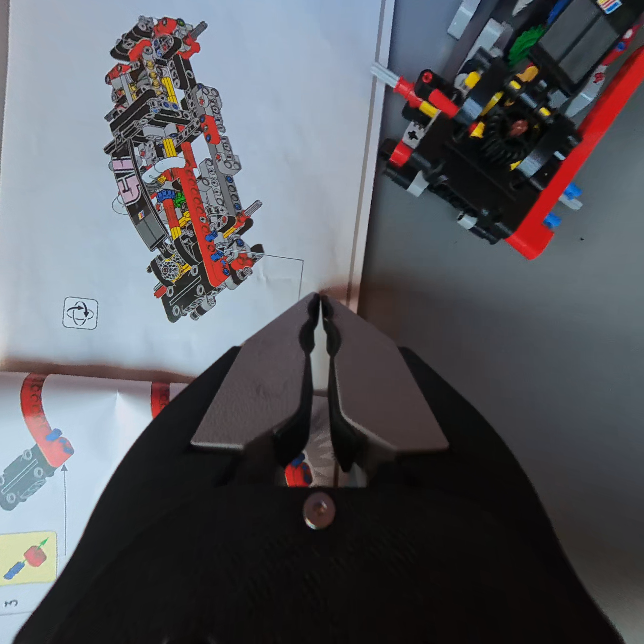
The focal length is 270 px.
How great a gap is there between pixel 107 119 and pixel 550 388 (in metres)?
0.30

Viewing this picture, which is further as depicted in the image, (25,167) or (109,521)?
(25,167)

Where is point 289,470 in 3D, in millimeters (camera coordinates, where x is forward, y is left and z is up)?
(136, 16, -74)

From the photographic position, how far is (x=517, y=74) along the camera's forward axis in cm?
10.4

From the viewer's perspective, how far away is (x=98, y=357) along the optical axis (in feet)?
0.48

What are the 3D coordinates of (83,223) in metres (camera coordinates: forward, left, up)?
(0.143, 0.126, 0.052)

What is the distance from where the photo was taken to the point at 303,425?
0.07 metres

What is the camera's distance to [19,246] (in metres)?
0.14

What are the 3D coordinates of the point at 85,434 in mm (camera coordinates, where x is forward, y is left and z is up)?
(130, 114, -54)

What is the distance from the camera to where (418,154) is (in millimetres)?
111

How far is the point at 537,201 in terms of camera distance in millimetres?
118

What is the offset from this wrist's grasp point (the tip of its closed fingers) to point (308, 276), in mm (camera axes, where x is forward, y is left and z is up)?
(1, 7, 11)

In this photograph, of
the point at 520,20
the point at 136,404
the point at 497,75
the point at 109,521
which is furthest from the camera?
the point at 520,20

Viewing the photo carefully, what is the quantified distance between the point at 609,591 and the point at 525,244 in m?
0.24

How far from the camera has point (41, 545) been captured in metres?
0.13

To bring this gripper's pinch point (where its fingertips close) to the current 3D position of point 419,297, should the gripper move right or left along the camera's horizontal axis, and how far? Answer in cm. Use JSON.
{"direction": "right", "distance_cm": 5.9}

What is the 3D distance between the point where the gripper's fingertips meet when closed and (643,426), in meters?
0.23

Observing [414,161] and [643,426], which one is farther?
[643,426]

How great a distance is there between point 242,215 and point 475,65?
0.405 feet

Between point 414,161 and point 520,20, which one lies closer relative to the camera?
point 414,161

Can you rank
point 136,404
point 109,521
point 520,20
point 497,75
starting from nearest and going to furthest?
point 109,521
point 497,75
point 136,404
point 520,20

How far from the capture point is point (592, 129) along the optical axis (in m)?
0.12

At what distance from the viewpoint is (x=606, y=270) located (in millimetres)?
170

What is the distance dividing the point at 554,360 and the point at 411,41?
0.688 ft

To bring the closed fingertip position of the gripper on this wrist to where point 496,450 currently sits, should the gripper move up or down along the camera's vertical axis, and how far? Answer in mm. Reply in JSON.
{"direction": "down", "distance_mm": 45}

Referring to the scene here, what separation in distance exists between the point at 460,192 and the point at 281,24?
13.9cm

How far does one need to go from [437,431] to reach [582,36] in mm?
151
